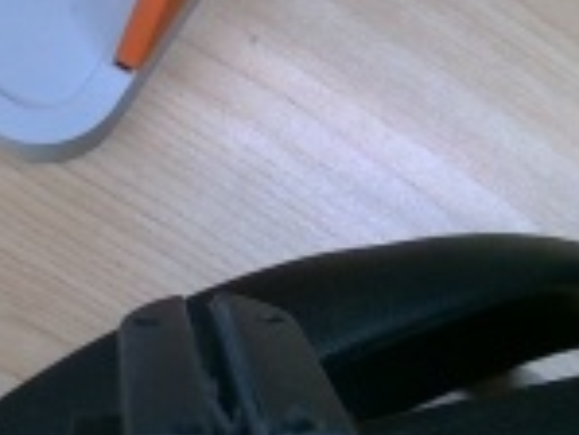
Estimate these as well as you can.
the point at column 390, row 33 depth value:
242 millimeters
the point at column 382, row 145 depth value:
233 millimeters
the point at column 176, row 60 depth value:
228 millimeters
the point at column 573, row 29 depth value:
254 millimeters
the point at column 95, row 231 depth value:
211 millimeters
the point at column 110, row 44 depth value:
216 millimeters
